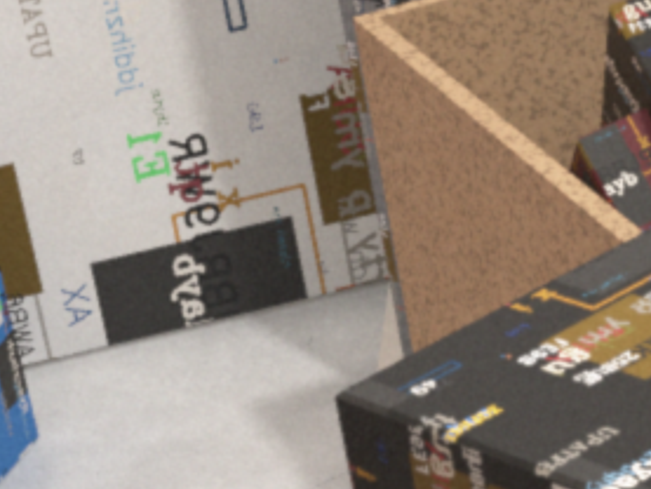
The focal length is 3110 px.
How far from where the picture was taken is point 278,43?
113.7 cm

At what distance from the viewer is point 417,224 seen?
93.5 centimetres

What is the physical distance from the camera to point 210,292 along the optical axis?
1.167m

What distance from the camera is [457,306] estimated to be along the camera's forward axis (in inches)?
36.12

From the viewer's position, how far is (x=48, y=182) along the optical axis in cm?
113.9

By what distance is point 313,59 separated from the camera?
1.142 metres

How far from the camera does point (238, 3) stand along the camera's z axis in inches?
44.42

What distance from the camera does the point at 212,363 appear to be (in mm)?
1143

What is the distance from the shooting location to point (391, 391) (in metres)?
0.411
